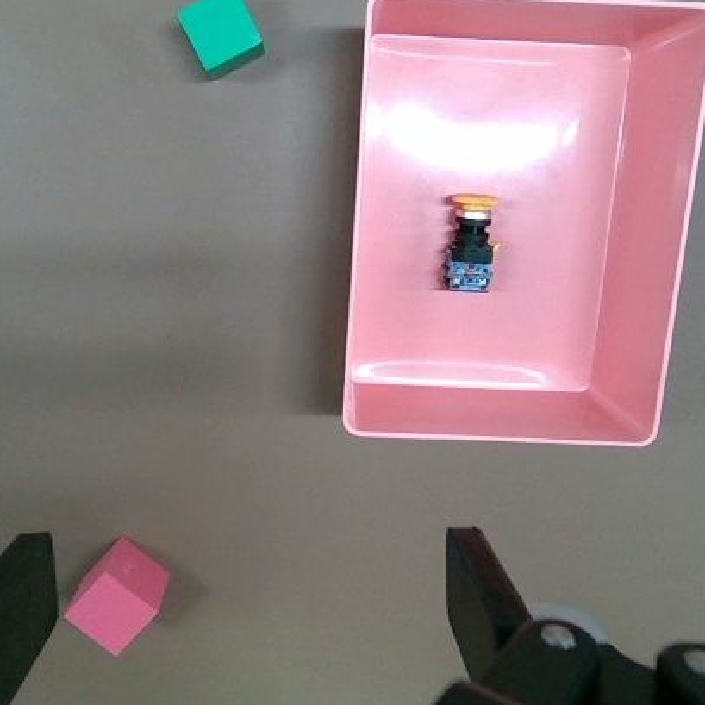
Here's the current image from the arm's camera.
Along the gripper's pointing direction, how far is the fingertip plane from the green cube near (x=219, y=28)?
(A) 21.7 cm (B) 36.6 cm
B
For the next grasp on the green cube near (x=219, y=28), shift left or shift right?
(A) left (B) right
A
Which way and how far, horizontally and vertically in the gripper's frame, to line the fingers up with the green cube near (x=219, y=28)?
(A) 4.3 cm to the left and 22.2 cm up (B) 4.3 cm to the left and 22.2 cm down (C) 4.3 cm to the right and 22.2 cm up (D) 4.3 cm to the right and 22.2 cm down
A
